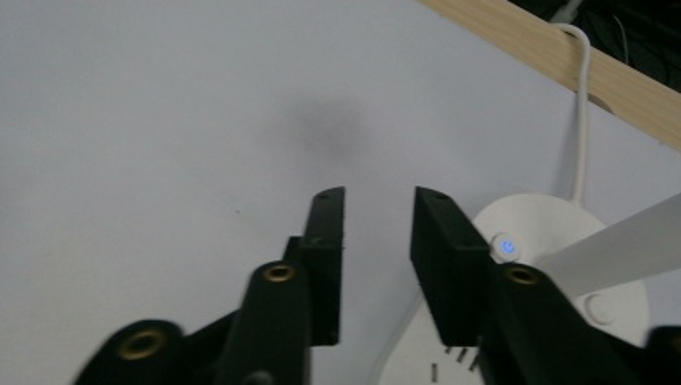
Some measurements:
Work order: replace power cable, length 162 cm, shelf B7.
Query: depth from camera for pixel (405, 286)
[inches] Reply in plain English.
Result: Approximately 8.3 in.
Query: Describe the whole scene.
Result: Two black gripper fingers reach over a pale, mostly empty surface with a light wood strip along its edge. On the right is a white device with a rounded base, an upright stem, a blue-lit power button and a white cable. The area beyond the edge is dark.
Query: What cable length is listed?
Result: 162 cm
Query: How far from the camera would you say pixel (381, 233) is in inches? Reply in plain English.
Result: The depth is 8.8 in.
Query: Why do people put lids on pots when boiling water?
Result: A lid traps heat and steam, so the water boils faster.
Query: Please tell me the depth of the small button at (507, 246) as seen from the camera. [inches] Reply in plain English.
Result: The depth is 7.6 in.
Query: Checking: how far is pixel (612, 75) from my camera right now in inches? Reply in plain English.
Result: 11.8 in, roughly.
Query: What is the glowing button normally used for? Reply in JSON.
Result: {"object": "glowing button", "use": "turning a device on or off"}
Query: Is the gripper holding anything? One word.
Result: No
